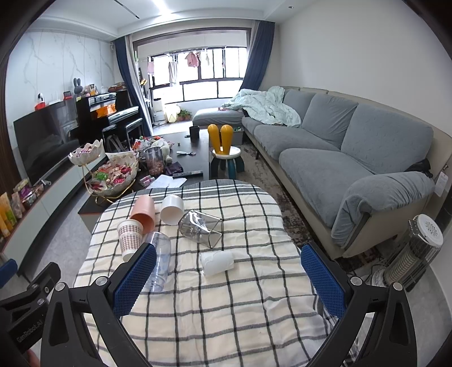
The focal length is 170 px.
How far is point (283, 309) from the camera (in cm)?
26.3
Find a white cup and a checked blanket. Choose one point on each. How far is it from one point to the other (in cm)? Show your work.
White cup: pixel (171, 212), depth ≈ 43.6 cm
Checked blanket: pixel (259, 312), depth ≈ 26.4 cm
Offset in the image plane ≈ 26.8 cm
Depth offset = 43.6 − 26.4 = 17.2 cm
Total distance = √(offset in the image plane² + depth offset²) = √(26.8² + 17.2²) = 31.8 cm
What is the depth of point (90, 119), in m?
1.65
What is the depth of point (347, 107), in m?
1.14
